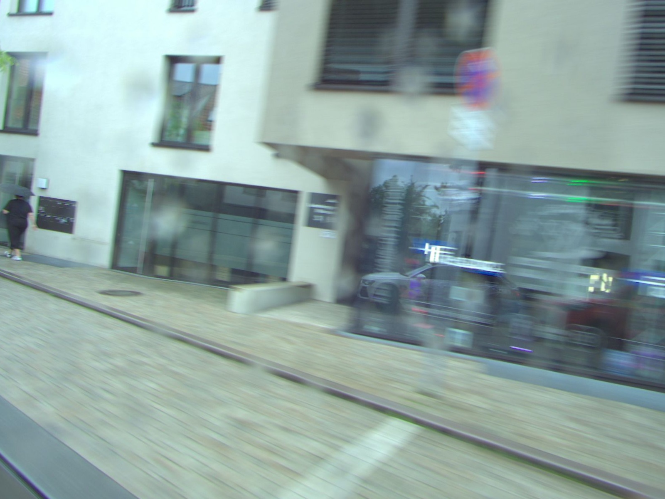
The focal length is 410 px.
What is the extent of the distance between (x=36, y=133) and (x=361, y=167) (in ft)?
35.3

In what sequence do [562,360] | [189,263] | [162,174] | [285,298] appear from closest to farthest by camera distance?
[562,360] < [285,298] < [162,174] < [189,263]

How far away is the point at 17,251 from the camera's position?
11.5 meters

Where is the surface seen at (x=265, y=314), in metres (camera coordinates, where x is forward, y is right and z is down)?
(7.50, -1.21, 1.13)

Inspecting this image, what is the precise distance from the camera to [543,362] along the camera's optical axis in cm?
575

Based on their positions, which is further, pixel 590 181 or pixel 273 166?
pixel 273 166

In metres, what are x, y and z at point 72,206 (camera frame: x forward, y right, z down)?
(12.47, -7.53, -1.20)

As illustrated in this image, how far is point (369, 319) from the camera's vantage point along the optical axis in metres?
6.87

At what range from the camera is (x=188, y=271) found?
42.7ft

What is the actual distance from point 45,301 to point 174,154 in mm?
5247

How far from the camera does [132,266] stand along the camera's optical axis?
507 inches

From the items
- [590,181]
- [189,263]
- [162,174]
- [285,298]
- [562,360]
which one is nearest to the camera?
[590,181]

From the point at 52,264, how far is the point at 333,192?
8.19m

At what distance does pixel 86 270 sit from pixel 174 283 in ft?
8.22

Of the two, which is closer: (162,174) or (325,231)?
(325,231)

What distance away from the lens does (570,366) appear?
19.1 feet

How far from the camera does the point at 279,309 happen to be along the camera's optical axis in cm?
810

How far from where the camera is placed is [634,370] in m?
5.37

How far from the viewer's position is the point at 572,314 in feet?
27.5

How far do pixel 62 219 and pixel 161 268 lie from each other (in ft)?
9.72

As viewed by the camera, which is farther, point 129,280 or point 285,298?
point 129,280

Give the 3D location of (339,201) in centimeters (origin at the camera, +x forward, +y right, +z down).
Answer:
(969, 18, -110)

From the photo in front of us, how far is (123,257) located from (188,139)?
3991 millimetres
